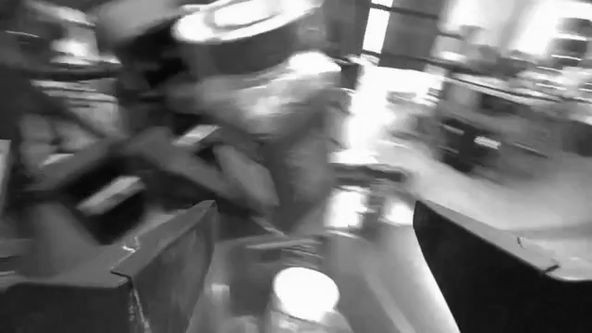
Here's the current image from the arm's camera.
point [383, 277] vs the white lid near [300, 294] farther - Point [383, 277]
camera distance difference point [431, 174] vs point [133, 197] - 2.85 metres
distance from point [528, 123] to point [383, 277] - 3.75 metres
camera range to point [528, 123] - 3.26 metres
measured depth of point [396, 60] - 3.88 metres
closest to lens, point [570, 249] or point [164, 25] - Point [164, 25]
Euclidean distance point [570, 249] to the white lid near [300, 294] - 2.67 metres
